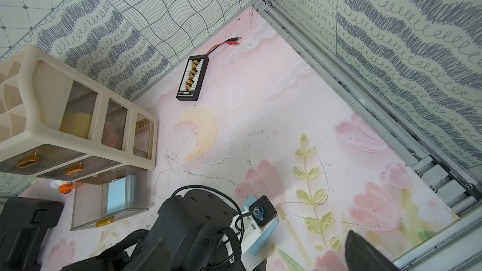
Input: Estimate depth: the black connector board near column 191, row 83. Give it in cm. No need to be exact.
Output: 56 centimetres
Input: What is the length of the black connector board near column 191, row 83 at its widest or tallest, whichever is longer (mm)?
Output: 146 millimetres
